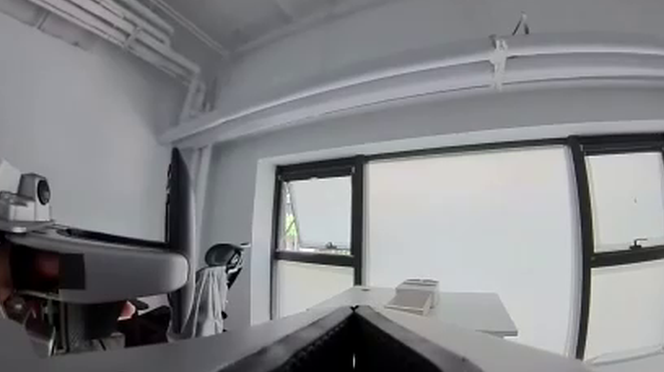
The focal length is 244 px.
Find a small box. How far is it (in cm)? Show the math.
Position in the image: (412, 294)
Edge pixels: (395, 291), (439, 300)
Span in the image = √((439 - 395)² + (300 - 291)²) = 45 px
True span ≈ 21.6 cm
Distance from the camera = focal length × true span / span in the image = 244 × 21.6 / 45 = 117.1 cm
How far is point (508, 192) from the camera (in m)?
1.605
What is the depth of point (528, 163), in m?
1.576
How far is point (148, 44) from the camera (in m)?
1.650
